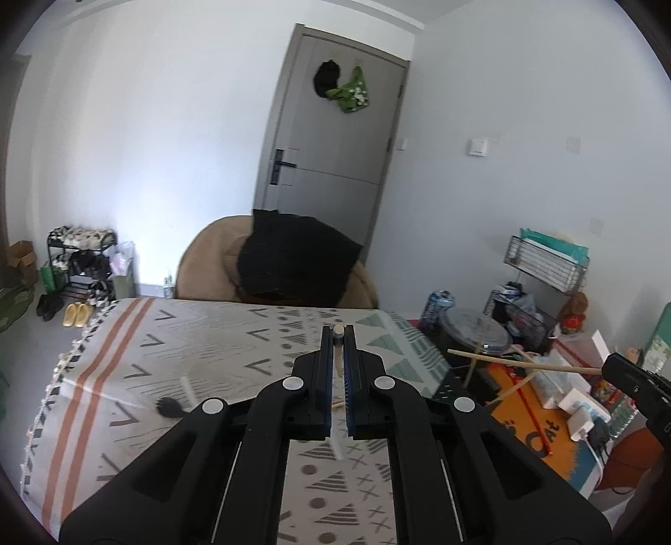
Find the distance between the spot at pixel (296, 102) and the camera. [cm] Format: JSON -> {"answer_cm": 138.5}
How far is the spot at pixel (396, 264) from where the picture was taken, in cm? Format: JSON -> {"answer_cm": 158.7}
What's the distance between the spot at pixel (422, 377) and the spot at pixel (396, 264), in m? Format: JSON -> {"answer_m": 1.204}
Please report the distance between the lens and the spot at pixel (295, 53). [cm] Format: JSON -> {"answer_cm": 122.3}
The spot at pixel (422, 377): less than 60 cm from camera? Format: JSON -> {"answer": true}
